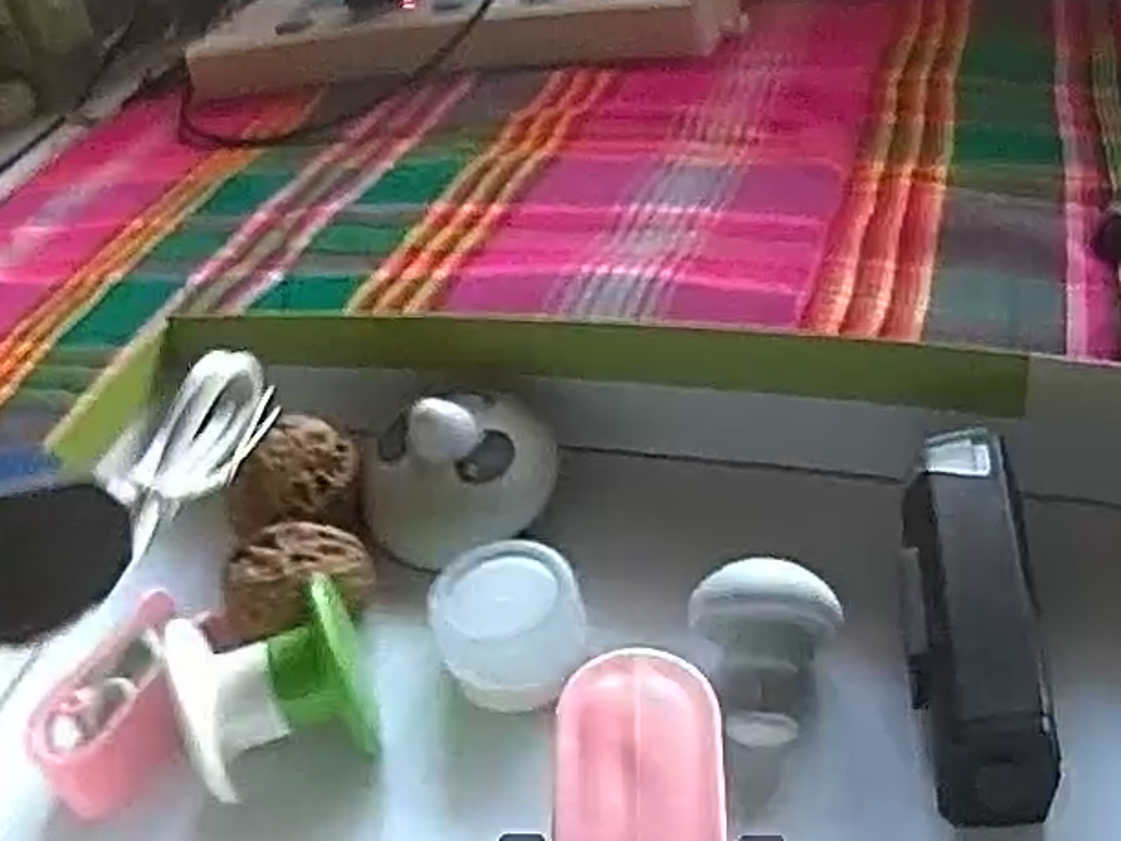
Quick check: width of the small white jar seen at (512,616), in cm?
2.7 centimeters
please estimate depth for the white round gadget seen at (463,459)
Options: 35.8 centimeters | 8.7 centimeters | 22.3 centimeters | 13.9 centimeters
22.3 centimeters
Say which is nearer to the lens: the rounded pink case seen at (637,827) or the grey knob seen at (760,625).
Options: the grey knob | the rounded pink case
the rounded pink case
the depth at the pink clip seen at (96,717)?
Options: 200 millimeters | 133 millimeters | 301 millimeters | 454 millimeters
200 millimeters
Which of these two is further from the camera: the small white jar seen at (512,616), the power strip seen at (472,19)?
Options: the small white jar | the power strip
the power strip
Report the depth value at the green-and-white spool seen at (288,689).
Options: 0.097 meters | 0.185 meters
0.185 meters
